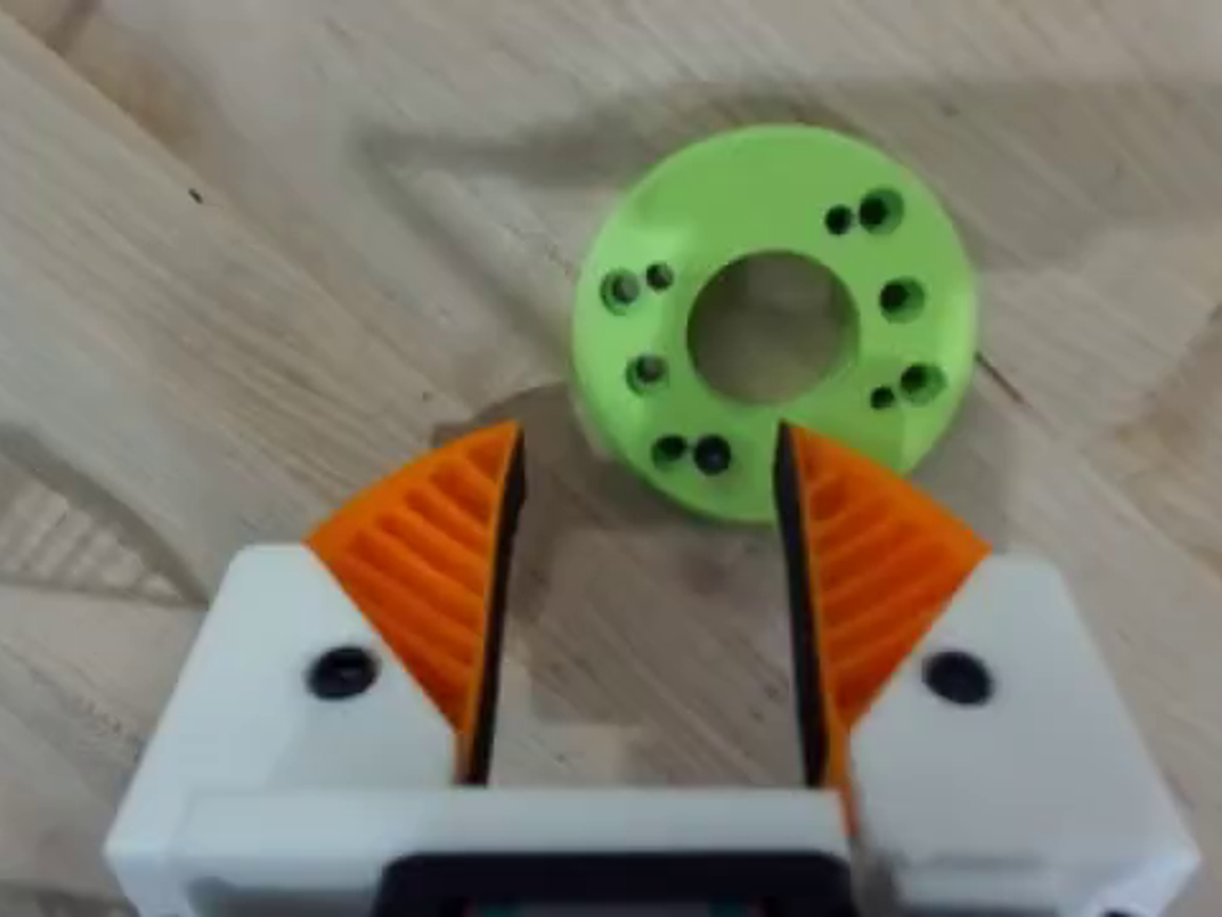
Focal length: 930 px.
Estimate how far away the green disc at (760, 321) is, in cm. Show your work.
Real size ≈ 9.2 cm
Edge pixels: (578, 385), (963, 250)
Apparent size = sqrt((963 - 578)^2 + (385 - 250)^2) = 408 px
Depth = focal length * real size / apparent size = 930 * 9.2 / 408 = 21.0 cm
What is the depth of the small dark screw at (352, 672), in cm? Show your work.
Real size ≈ 1.1 cm
Edge pixels: (306, 672), (378, 672)
Apparent size = 378 - 306 = 72 px
Depth = focal length * real size / apparent size = 930 * 1.1 / 72 = 14.2 cm
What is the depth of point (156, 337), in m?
0.238
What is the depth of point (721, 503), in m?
0.220
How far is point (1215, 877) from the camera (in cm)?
25.4
